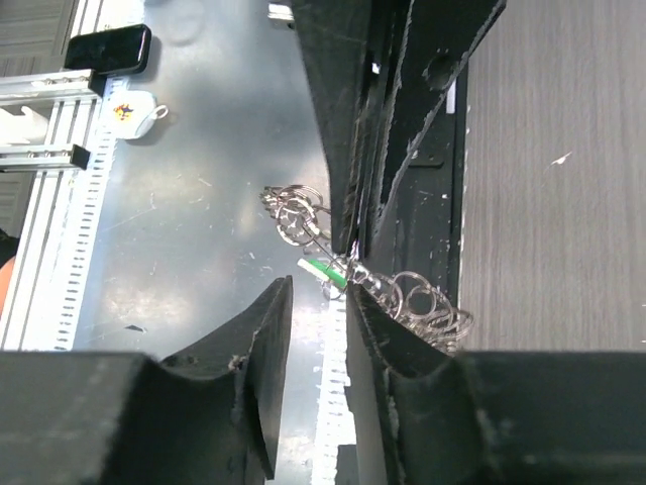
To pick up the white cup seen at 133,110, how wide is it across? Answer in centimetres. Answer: Just about 7.7 centimetres.
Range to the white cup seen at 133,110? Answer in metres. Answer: That's 0.527 metres.
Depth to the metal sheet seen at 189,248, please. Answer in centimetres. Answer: The depth is 49.7 centimetres.
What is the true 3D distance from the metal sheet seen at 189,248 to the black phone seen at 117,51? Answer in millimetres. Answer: 324 millimetres
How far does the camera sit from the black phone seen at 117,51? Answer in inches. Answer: Roughly 22.5 inches from the viewpoint.
